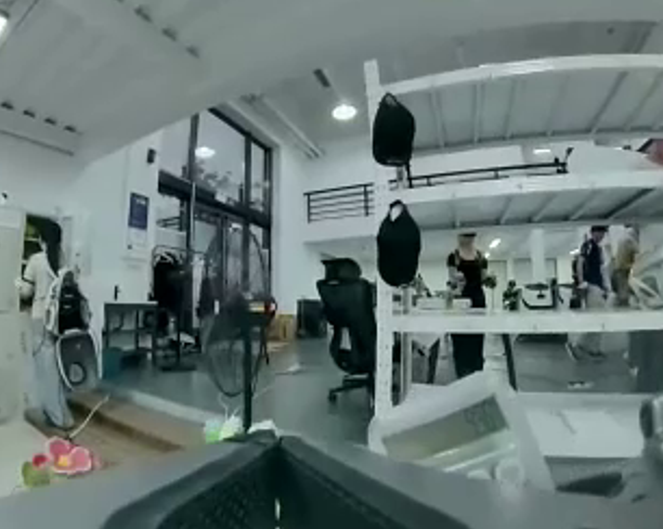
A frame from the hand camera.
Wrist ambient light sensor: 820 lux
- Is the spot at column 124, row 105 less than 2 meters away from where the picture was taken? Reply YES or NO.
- NO
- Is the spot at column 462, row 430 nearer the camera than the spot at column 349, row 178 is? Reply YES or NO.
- YES
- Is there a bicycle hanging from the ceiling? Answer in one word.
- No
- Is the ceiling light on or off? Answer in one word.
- On
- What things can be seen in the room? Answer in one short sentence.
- There are white metal shelves, two black caps, an office chair, a fan, a pink flower-shaped item and several people.
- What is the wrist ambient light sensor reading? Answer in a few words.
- 820 lux
